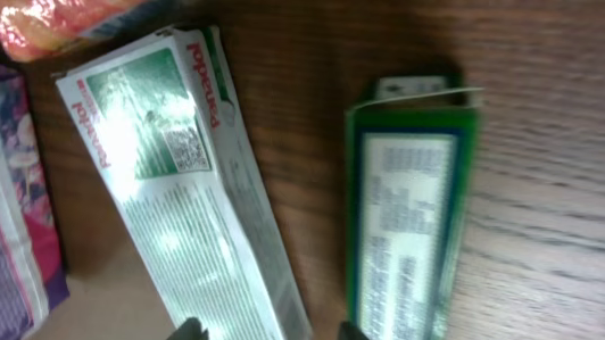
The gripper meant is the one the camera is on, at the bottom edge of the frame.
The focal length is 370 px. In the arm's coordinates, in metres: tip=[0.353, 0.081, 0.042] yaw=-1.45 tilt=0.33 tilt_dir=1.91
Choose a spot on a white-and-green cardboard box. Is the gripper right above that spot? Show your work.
White-and-green cardboard box: at (191, 195)
Where the gripper would land: (310, 236)
Gap right in the image ≈ -0.033 m
Gap up in the image ≈ 0.024 m
Image right, in the arm's axes = (cos(yaw), sin(yaw)) = (cos(-1.45), sin(-1.45)) = (0.121, -0.993)
Image up, in the arm's axes = (-sin(yaw), cos(yaw)) = (0.993, 0.121)
Move = gap right × image right + gap up × image up = -0.033 × (0.121, -0.993) + 0.024 × (0.993, 0.121) = (0.020, 0.036) m
Target = tip + move = (0.353, 0.081) + (0.020, 0.036) = (0.373, 0.117) m
Length of the move = √(0.020² + 0.036²) = 0.041 m
Lined up (within 0.02 m)? 0.041 ≥ 0.02, so no
